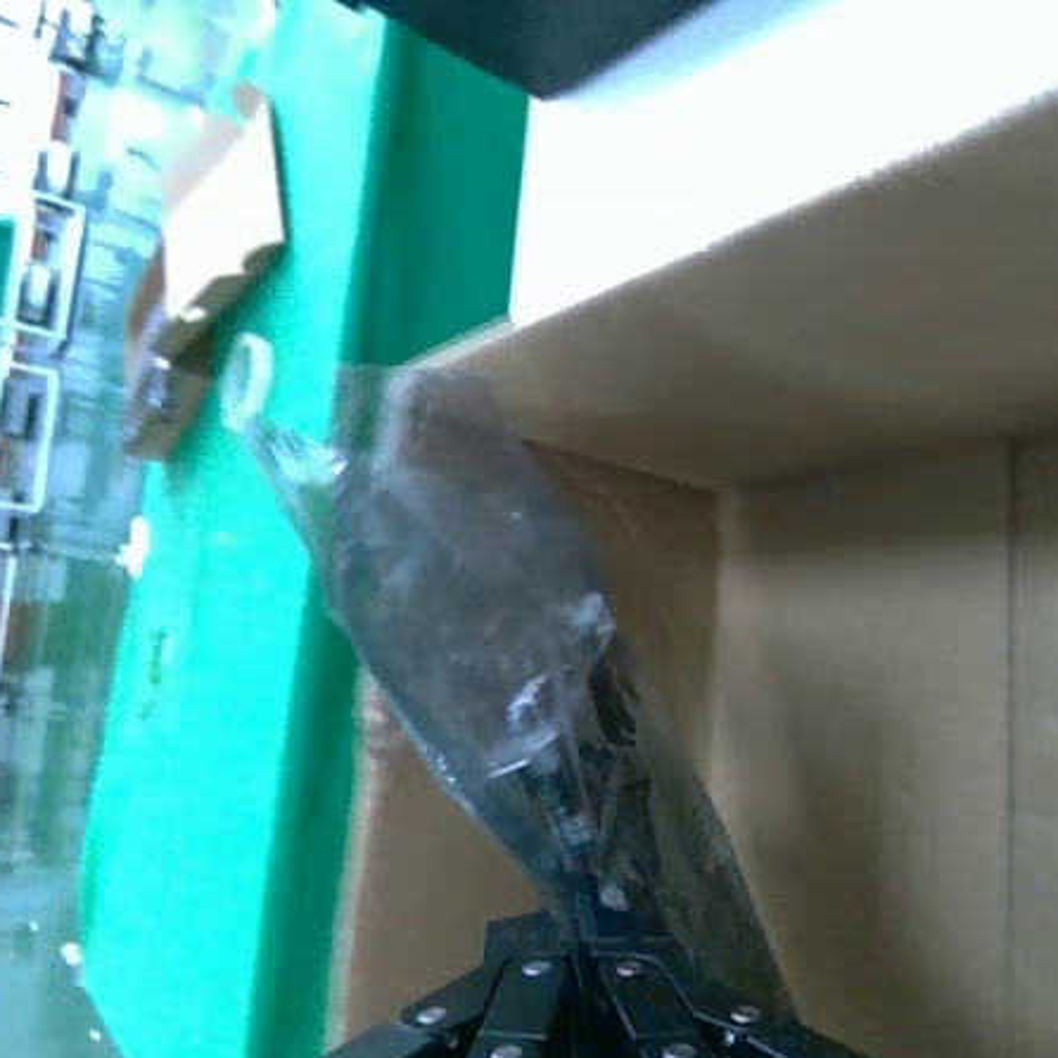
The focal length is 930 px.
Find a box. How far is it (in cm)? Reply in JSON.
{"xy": [221, 188], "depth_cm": 102.1}
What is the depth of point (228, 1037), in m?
0.757
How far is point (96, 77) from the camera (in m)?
6.157
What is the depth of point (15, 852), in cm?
507.4
